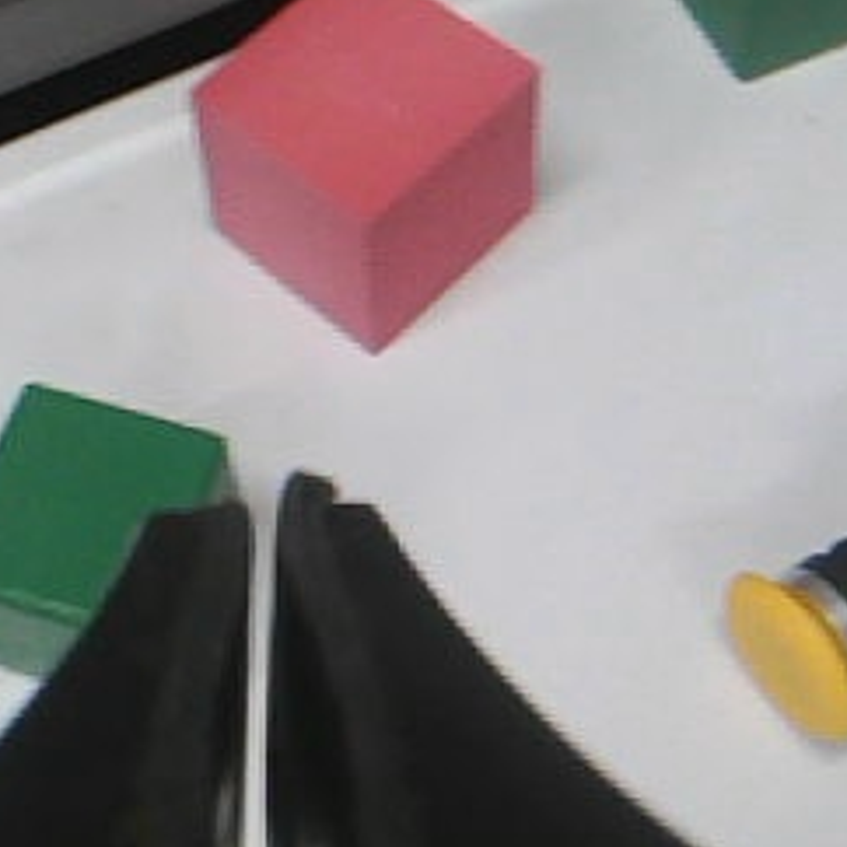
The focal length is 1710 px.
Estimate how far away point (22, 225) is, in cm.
46.9
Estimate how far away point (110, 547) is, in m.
0.359
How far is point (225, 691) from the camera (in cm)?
10.0
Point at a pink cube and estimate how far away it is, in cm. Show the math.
Position in the image: (369, 127)
Endpoints: (251, 255), (485, 33)
Span in the image = sqrt((485 - 251)**2 + (255 - 33)**2) = 323 px
Physical span ~ 8.3 cm
Distance = focal length * physical span / span in the image = 1710 * 8.3 / 323 = 43.9 cm
